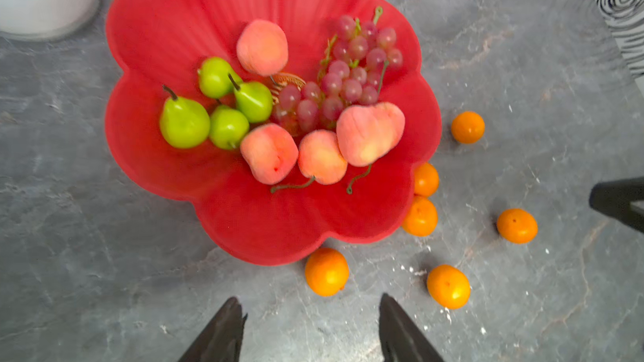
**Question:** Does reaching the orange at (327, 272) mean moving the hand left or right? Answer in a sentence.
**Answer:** Compared with the jaws, the orange at (327, 272) is off to the right.

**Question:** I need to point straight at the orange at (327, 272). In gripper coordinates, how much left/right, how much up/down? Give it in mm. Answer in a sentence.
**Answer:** Move the gripper 12 mm to the right and 65 mm down.

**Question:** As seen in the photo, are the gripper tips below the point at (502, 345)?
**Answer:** No.

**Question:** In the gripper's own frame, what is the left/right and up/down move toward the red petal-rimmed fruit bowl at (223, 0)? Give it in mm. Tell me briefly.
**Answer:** You'd move 74 mm to the left and 100 mm up.

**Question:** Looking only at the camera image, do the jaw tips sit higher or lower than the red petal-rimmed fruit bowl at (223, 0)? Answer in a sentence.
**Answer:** The jaw tips are lower in the camera image.

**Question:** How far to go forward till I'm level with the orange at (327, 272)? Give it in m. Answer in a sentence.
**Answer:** Only counting the approach direction, the orange at (327, 272) is forward of the fingertip plane by 0.07 m.

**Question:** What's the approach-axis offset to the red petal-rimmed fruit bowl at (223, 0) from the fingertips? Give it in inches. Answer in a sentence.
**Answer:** The approach-axis offset between the TCP and the red petal-rimmed fruit bowl at (223, 0) is 8 in.

